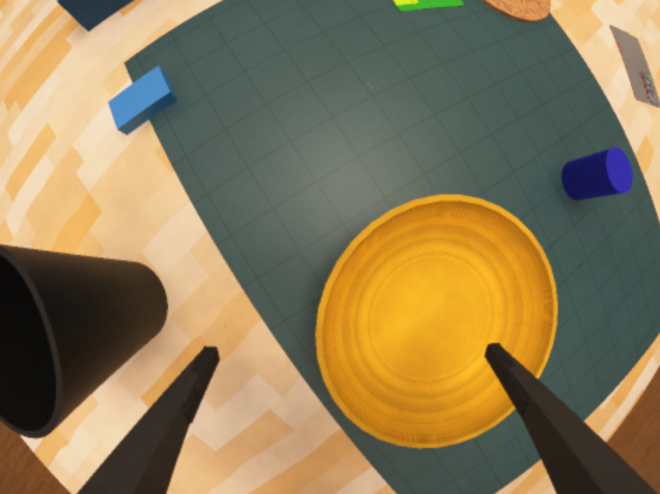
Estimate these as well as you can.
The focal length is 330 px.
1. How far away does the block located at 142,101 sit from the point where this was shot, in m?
0.165 metres.
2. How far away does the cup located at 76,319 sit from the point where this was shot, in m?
0.087 metres.
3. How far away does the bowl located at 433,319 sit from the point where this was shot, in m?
0.180 metres.
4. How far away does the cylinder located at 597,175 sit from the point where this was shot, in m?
0.152 metres.
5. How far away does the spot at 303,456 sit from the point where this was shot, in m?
0.182 metres.
